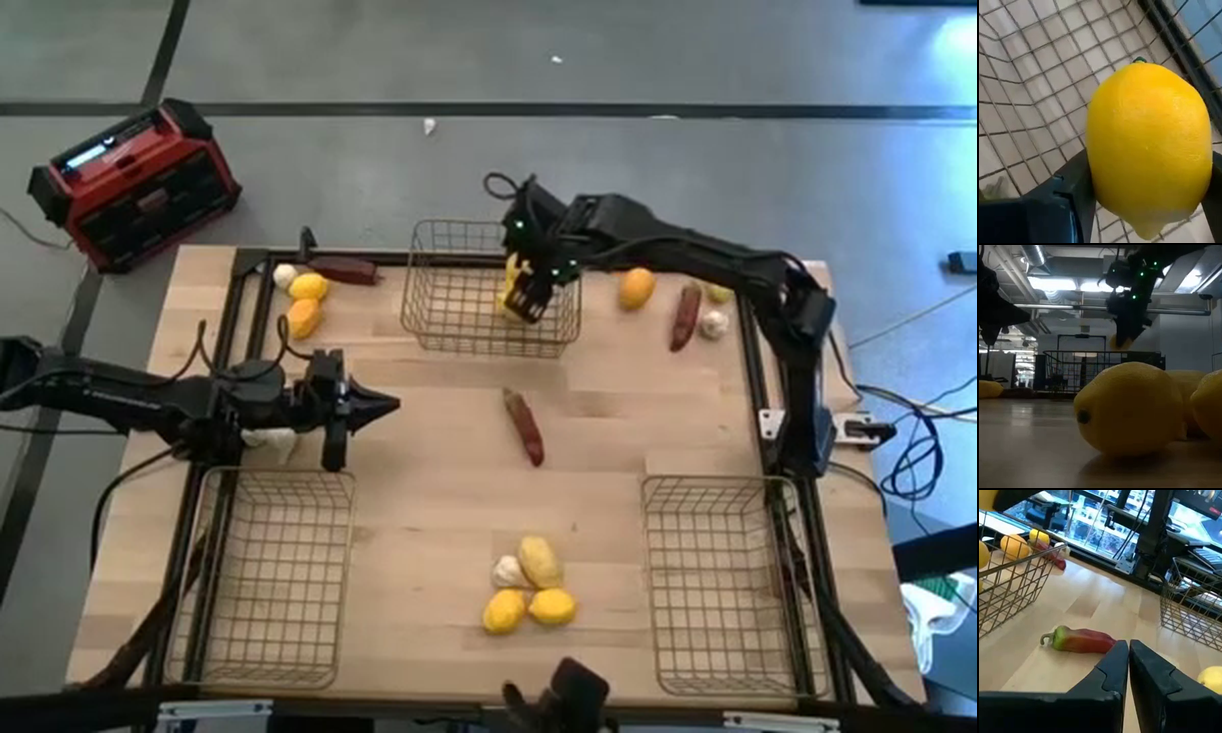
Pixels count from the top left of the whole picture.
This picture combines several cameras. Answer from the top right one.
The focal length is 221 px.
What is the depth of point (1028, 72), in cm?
26.1
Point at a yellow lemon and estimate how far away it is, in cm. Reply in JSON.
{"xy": [1148, 146], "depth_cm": 7.3}
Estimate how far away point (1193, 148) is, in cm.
7.5
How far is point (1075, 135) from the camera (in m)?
0.262
